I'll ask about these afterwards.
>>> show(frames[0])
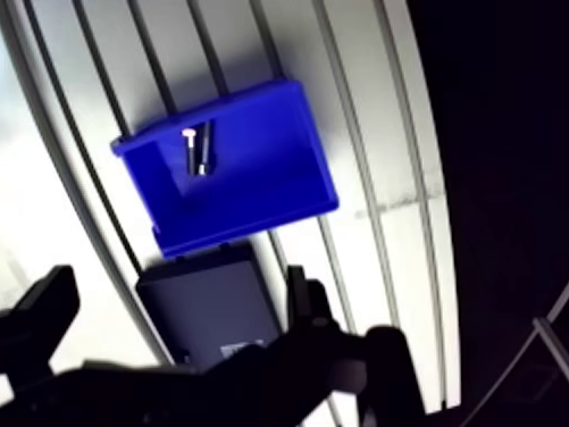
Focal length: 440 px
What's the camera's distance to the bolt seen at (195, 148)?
38.0 centimeters from the camera.
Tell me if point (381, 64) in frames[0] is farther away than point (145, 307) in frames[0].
No.
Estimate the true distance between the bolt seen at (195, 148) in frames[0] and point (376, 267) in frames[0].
About 21.6 centimeters, straight-line.
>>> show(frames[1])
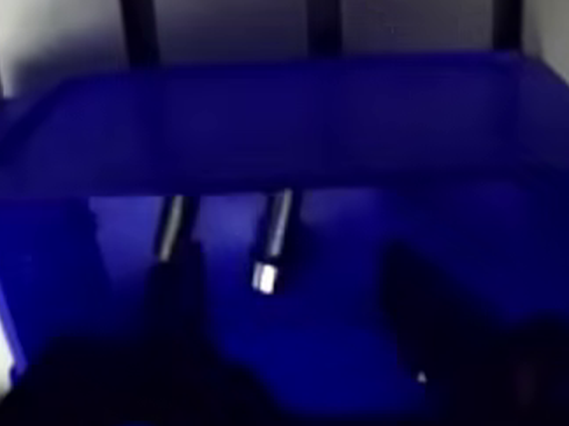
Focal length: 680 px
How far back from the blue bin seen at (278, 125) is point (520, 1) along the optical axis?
Approximately 3.7 centimeters.
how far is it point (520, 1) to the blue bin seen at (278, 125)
~8.6 centimeters
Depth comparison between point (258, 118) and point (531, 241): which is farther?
Point (531, 241) sits farther back.
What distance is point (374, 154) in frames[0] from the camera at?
Point (374, 154) in frames[0] sits about 39.2 centimeters away.
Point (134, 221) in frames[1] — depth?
The camera is 20.3 centimeters from point (134, 221) in frames[1].
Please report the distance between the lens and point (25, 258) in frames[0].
42.6 centimeters.
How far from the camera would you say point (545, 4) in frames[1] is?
About 16.8 centimeters from the camera.
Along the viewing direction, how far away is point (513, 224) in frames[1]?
Its depth is about 19.4 centimeters.
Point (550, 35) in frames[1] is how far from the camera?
I'd estimate 17.2 centimeters.
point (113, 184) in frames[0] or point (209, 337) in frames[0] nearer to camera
Point (113, 184) in frames[0], by the look of it.
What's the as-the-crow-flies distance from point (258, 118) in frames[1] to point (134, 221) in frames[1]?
About 8.0 centimeters.
